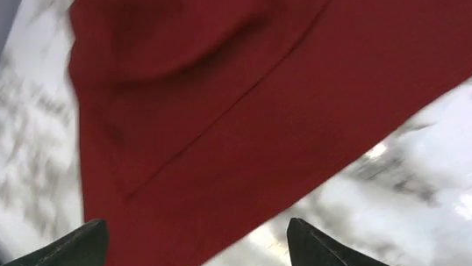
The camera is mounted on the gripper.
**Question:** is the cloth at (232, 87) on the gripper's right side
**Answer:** yes

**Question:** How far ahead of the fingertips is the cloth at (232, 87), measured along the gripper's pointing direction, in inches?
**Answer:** 7.4

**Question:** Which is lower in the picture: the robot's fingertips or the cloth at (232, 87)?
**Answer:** the robot's fingertips

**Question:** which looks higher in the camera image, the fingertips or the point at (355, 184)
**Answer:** the point at (355, 184)

